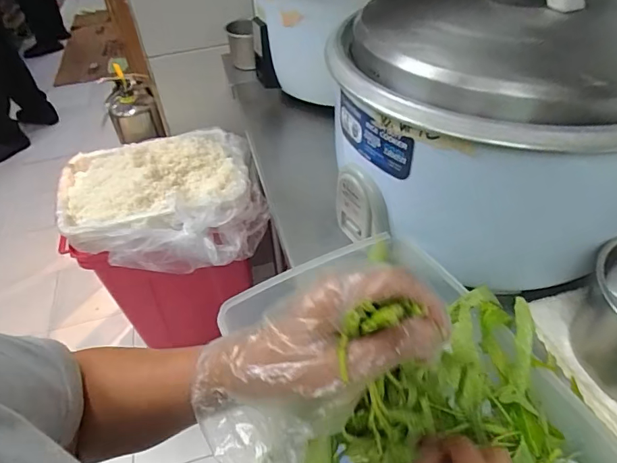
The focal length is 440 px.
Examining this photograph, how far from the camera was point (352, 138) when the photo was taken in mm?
524

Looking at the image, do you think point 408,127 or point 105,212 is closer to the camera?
point 408,127

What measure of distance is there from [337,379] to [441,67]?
0.319 m

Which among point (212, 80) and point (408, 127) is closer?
point (408, 127)

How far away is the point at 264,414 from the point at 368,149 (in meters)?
0.330

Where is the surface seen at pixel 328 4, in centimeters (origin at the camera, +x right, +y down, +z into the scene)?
(3.5, -39.7, 76.7)

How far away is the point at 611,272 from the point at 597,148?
0.171 m

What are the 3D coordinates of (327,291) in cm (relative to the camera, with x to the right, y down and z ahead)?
(1.1, 3.3, 24.1)

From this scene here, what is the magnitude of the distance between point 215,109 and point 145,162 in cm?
26.5

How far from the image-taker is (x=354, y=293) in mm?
238

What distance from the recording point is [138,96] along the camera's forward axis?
128.9 centimetres

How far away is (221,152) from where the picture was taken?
1189 millimetres

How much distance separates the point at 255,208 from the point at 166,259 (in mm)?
251

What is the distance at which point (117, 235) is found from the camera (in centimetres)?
100.8

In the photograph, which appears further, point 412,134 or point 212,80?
point 212,80

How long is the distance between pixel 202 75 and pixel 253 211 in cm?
42.9

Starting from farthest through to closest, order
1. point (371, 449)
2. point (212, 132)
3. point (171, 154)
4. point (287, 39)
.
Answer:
point (212, 132) > point (171, 154) > point (287, 39) > point (371, 449)

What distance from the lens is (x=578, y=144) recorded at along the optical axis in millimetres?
373

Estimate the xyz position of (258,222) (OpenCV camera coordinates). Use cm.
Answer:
(-12.8, -2.3, 111.9)

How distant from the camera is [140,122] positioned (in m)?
1.319

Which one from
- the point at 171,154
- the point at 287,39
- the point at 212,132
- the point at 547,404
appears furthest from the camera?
the point at 212,132

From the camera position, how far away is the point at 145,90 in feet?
4.227

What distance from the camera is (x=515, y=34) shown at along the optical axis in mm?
425
